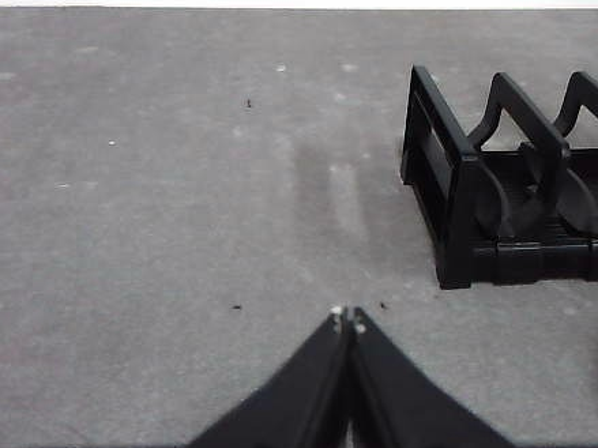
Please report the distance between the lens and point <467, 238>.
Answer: 30.4 centimeters
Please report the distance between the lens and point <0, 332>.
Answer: 29.5 centimeters
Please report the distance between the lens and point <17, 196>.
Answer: 39.0 centimeters
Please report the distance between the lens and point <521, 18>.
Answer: 72.4 centimeters
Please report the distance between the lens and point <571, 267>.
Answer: 31.9 centimeters
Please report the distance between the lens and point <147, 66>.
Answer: 57.6 centimeters
